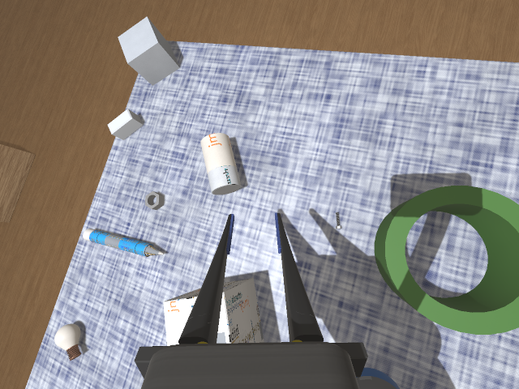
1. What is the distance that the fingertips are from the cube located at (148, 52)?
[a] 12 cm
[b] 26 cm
[b]
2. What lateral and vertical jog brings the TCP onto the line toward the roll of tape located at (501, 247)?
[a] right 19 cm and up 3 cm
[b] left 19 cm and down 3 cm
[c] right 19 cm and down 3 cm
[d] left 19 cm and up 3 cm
[c]
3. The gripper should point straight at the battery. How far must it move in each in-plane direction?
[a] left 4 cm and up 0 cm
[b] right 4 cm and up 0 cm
[a]
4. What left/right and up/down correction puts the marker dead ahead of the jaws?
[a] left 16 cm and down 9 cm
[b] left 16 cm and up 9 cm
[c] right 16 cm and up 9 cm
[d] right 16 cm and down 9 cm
[a]
